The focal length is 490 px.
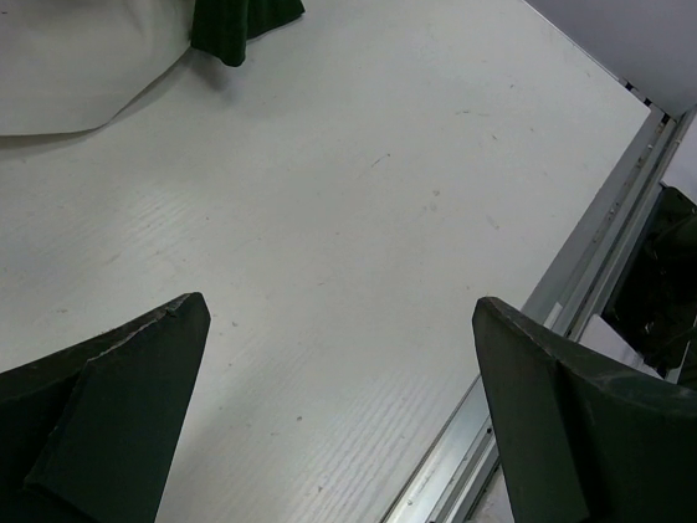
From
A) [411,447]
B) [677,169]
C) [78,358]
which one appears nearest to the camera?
[78,358]

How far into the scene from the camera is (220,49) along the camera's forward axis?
333mm

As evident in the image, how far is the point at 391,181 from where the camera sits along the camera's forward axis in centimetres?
37.5

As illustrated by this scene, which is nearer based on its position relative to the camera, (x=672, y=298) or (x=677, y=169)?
(x=672, y=298)

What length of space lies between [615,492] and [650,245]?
428 mm

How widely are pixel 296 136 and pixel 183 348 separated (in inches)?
10.20

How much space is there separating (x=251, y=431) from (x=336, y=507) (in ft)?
0.198

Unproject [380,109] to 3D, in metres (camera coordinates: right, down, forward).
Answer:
(0.027, -0.127, 0.406)

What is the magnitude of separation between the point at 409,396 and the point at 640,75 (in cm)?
54.6

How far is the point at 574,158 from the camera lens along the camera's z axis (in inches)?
18.28

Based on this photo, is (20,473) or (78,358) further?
(78,358)

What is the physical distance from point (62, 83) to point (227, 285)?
16.5 centimetres

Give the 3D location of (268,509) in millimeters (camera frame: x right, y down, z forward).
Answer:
(-41, 127, 251)

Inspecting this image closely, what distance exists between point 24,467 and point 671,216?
1.743ft

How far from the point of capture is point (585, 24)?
0.599m

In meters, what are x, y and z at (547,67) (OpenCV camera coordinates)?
(0.217, -0.211, 0.520)

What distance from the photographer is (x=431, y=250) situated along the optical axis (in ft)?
1.176

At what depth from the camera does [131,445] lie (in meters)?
0.104

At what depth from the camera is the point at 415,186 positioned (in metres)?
0.381

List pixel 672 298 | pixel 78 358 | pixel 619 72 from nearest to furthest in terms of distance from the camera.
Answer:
pixel 78 358, pixel 672 298, pixel 619 72

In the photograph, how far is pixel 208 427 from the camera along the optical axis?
0.847 feet

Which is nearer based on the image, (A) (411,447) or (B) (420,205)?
(A) (411,447)

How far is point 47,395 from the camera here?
7.7 cm
